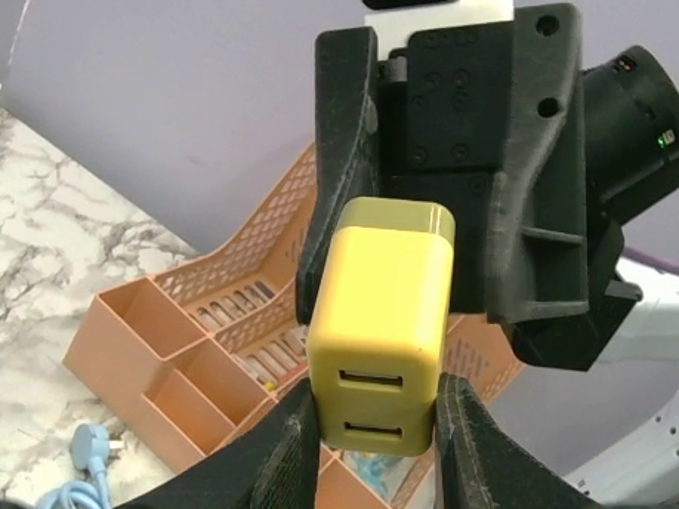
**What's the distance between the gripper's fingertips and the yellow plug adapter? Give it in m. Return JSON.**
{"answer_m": 0.030}

